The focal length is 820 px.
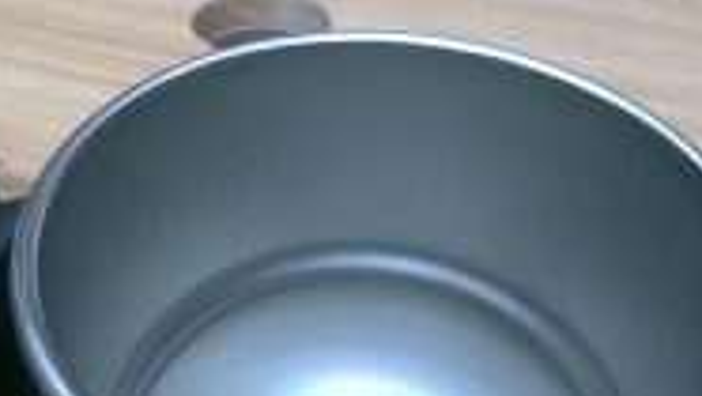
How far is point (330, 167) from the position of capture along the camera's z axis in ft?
0.38

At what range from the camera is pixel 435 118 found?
0.11 meters

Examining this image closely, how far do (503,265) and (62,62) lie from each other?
0.20 meters

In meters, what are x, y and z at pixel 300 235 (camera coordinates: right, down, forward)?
(-0.008, 0.006, 0.122)

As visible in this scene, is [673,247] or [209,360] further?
[209,360]

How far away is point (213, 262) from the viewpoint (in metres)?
0.11

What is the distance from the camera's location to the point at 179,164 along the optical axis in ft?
0.33

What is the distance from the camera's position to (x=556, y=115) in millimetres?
102

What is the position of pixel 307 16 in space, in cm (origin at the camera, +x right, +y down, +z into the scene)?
(-1.6, -6.6, 29.8)

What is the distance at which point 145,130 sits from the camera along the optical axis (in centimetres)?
9.4

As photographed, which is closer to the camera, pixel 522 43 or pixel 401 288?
pixel 401 288

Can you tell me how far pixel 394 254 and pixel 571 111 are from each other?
3.8 centimetres

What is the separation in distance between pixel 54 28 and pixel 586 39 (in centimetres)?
18.8

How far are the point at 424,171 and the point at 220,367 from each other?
0.138ft

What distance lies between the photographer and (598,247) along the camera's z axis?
0.10m

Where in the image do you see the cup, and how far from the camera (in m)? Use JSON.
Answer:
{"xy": [390, 224], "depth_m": 0.124}

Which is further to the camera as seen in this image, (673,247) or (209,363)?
(209,363)

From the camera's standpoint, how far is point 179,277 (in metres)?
0.11
